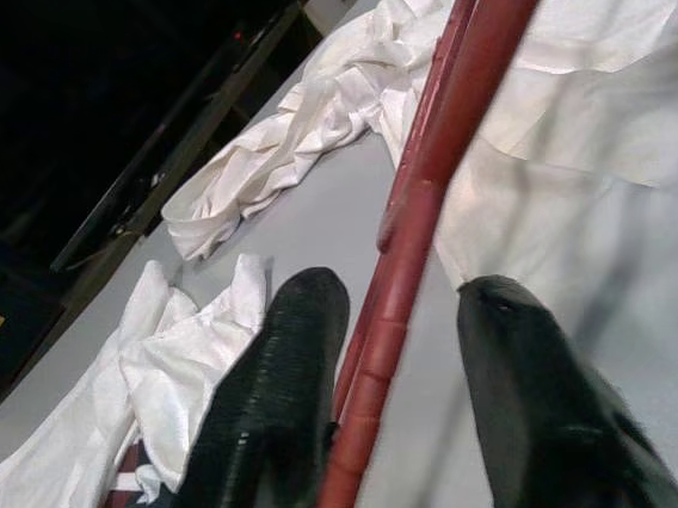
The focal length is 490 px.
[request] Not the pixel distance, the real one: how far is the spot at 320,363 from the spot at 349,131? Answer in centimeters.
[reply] 36.6 cm
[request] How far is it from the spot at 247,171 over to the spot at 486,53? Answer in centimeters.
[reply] 44.4 cm
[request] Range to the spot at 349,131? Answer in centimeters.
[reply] 41.5 cm
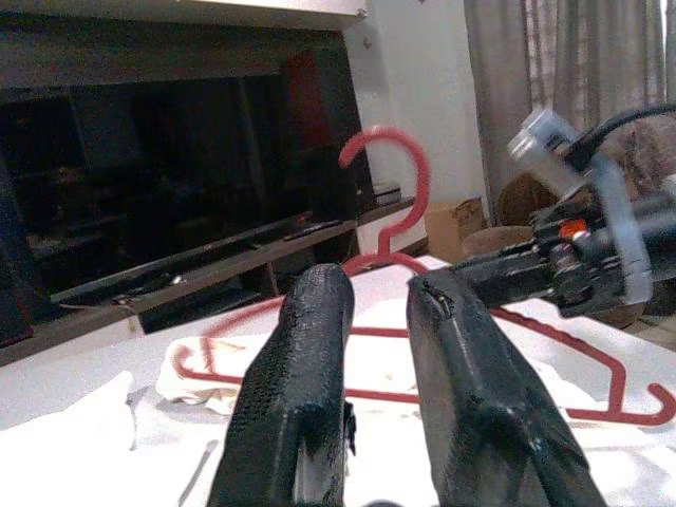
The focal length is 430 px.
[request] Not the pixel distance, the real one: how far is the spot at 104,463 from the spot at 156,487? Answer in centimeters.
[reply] 6.8 cm
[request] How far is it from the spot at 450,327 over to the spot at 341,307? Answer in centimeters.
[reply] 2.0 cm
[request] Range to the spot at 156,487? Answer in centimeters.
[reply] 32.2 cm
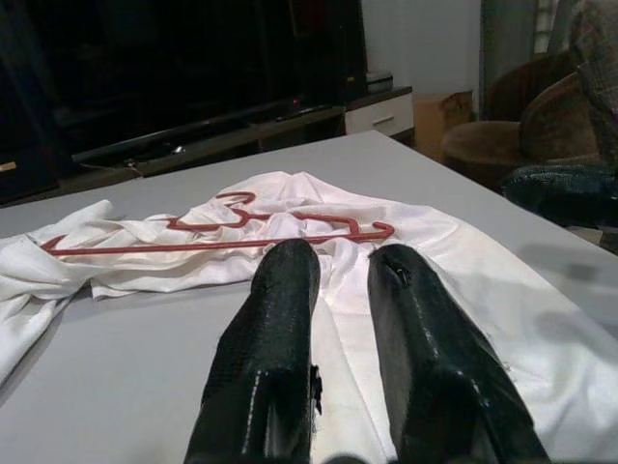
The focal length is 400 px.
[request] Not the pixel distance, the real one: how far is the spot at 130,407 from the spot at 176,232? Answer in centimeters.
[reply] 20.0 cm
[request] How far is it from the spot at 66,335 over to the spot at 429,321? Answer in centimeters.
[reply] 35.7 cm
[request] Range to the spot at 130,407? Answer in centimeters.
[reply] 24.1 cm
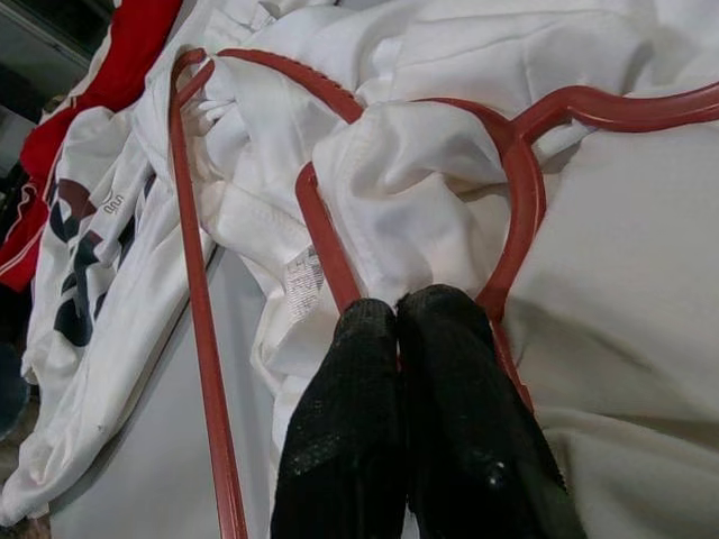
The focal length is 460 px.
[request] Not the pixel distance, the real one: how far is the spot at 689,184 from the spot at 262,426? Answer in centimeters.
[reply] 15.1 cm
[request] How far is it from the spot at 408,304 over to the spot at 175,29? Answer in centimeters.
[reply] 68.7 cm
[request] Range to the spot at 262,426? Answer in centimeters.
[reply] 17.2 cm
